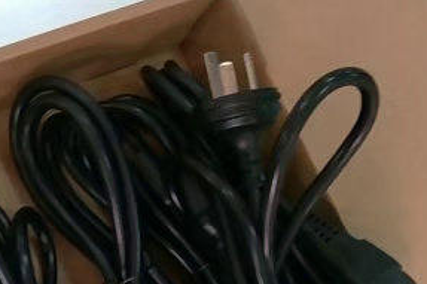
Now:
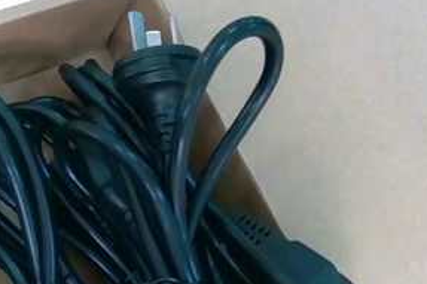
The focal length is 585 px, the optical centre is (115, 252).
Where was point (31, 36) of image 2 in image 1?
[118, 39]
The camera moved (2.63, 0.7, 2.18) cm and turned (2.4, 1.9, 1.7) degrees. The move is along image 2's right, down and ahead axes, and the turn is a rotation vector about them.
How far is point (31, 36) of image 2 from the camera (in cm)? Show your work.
Same point in image 1: (118, 39)
Lens distortion: small
Corrected for the turn = (118, 39) rotated by (-2.4, -1.9, -1.7) degrees = (93, 67)
Parallax in x = 93 - 31 = 62 px
Pixels from centre = 93 - 115 = -22 px
Depth = (focal length × move right - pixels from centre × move ahead) / parallax = (585 × 2.63 - (-22) × 2.18) / 62 = (1538.55 - (-47.96)) / 62 = 1586.51 / 62 = 25.6 cm
